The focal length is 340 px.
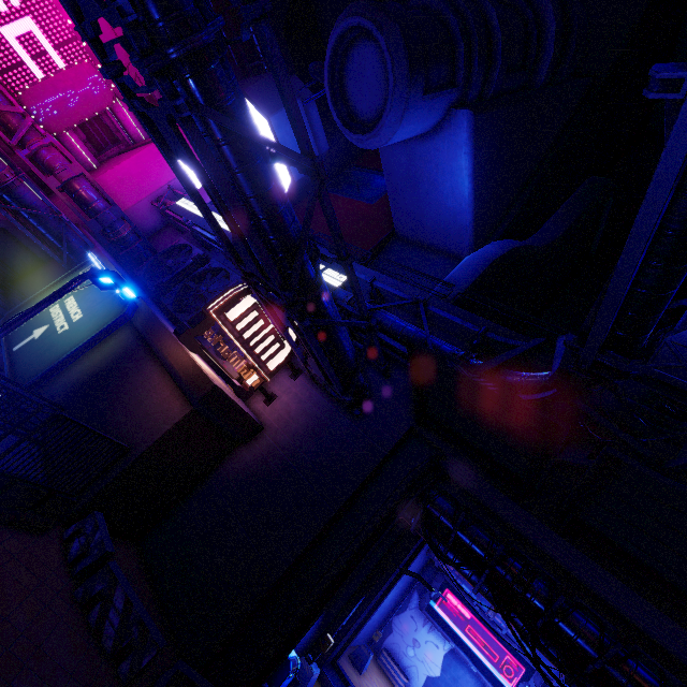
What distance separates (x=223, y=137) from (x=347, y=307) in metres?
6.46

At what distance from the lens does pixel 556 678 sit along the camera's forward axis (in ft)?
34.9

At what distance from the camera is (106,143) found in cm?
2883

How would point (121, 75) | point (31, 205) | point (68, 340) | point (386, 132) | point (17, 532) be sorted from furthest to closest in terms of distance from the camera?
1. point (31, 205)
2. point (386, 132)
3. point (68, 340)
4. point (17, 532)
5. point (121, 75)

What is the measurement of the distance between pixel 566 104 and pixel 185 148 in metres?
29.0

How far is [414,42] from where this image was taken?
588 inches

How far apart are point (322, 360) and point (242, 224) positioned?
4.67 metres

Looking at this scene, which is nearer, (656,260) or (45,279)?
(656,260)

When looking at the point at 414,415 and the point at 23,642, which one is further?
the point at 414,415

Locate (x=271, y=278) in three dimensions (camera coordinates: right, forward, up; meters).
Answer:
(-1.65, 7.82, 1.48)

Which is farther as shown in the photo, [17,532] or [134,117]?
[134,117]

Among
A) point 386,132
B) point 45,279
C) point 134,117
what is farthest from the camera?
point 134,117

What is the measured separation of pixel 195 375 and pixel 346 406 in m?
5.23

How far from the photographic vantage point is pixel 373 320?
1065cm

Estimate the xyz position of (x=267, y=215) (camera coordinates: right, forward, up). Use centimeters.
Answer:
(-153, 694, 259)

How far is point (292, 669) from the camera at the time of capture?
38.7 feet

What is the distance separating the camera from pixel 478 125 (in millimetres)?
18609

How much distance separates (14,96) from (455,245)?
3258cm

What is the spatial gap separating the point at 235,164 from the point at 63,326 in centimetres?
1456

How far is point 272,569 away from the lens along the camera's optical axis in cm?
1041

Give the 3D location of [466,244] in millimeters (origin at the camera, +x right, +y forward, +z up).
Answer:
(8688, 24281, 7019)

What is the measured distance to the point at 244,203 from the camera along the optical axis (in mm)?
7645

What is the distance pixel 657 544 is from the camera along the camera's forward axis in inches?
281
